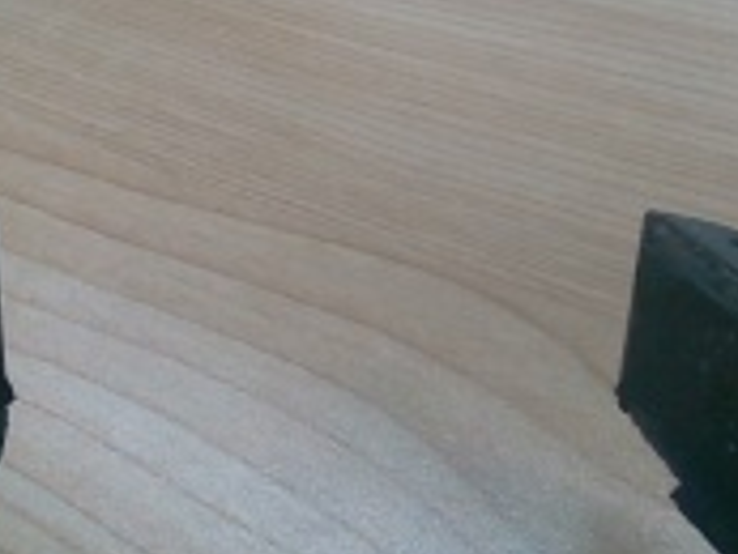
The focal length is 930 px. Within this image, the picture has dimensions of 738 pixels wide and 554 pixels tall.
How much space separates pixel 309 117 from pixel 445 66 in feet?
0.10

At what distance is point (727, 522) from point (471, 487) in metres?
0.05

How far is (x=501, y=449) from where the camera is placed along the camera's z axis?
136 mm

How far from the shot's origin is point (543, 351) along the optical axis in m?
0.14

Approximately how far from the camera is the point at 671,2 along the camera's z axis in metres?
0.19

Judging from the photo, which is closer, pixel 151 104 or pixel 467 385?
pixel 467 385

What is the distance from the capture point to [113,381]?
0.15 metres

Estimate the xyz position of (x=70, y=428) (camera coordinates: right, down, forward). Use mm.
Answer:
(-47, 24, 143)

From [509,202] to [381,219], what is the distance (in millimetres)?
22

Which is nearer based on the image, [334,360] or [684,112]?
[334,360]

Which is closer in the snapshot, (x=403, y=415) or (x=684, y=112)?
(x=403, y=415)

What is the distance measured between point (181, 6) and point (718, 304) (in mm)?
159

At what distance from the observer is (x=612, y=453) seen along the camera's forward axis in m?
0.13

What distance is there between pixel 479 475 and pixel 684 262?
0.05 m

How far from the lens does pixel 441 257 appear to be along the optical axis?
0.16 m

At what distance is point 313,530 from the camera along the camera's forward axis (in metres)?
0.13

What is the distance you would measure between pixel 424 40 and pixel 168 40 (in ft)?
0.19

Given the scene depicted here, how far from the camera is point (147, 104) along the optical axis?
190mm

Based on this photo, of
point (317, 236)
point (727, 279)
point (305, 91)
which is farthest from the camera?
point (305, 91)

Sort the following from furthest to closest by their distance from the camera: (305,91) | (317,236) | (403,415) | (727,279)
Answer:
(305,91)
(317,236)
(403,415)
(727,279)

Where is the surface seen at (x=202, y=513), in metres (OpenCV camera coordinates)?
(-0.024, 0.034, 0.133)

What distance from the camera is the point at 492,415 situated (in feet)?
0.46

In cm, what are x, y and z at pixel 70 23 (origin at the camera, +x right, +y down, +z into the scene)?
(-7.1, -6.1, 21.1)
